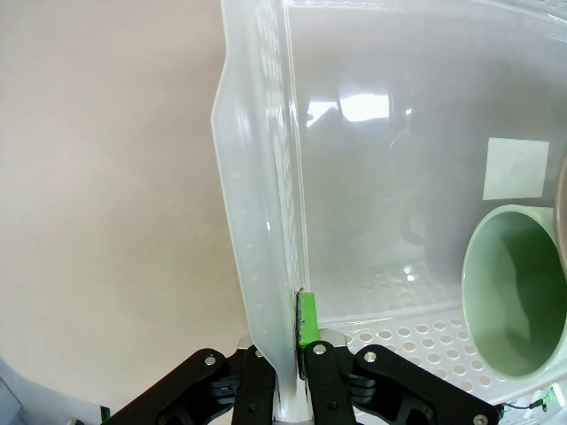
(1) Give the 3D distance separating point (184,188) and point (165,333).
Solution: 12.4 cm.
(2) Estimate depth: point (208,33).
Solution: 14.4 cm.
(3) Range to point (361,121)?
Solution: 15.4 cm.
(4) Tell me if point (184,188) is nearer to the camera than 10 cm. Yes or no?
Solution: No.
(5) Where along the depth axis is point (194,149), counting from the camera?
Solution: 17.0 cm.
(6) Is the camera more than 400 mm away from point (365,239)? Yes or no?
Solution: No.
